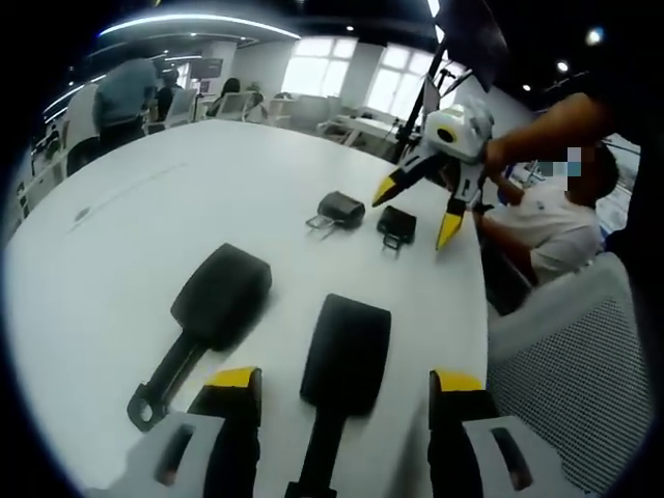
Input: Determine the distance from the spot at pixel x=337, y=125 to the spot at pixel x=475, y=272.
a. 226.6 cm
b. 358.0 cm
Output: a
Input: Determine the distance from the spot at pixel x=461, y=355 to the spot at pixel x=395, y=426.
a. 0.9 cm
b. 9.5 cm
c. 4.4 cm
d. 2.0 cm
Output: b
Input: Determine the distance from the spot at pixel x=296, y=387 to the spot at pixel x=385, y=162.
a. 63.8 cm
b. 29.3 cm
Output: a
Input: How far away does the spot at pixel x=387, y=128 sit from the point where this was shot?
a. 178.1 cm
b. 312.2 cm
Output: a
